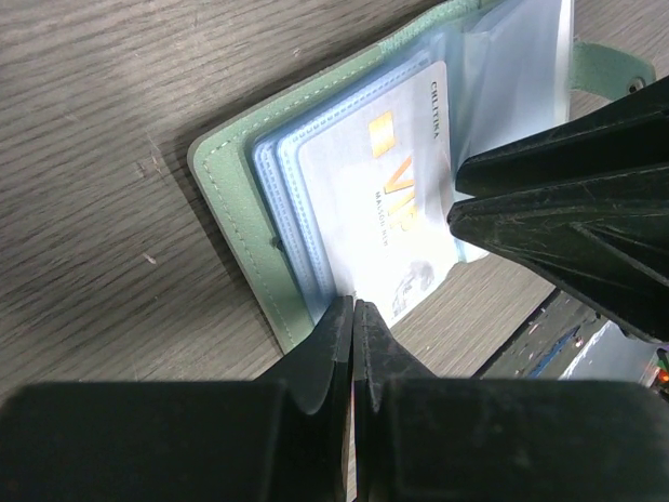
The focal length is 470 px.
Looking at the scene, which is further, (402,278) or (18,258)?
(402,278)

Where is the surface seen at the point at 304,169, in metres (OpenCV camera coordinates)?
(-0.007, -0.020, 0.115)

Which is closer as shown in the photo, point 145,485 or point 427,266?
point 145,485

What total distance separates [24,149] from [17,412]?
0.07 m

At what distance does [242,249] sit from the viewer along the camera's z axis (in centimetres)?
12.1

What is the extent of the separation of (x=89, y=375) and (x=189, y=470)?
0.318ft

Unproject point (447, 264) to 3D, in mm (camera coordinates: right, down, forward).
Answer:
(44, 5, 180)

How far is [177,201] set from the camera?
4.37 inches

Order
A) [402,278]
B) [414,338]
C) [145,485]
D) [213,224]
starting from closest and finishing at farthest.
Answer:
[145,485] → [213,224] → [402,278] → [414,338]

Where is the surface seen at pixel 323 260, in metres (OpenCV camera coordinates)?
(-0.003, 0.003, 0.134)

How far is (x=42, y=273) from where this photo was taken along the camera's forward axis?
98 mm

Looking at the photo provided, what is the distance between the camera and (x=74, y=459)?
3.2cm

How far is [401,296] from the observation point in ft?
0.55

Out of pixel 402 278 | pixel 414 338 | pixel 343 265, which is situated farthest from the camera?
pixel 414 338

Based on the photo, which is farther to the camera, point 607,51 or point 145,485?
point 607,51

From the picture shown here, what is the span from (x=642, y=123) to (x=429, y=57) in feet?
0.21

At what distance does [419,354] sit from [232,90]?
150mm

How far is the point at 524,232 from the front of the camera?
14.0cm

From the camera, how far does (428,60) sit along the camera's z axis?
128mm

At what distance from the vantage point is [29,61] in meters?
0.08

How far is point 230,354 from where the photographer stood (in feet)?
0.46

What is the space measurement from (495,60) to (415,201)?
5.2cm

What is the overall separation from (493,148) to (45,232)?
137mm
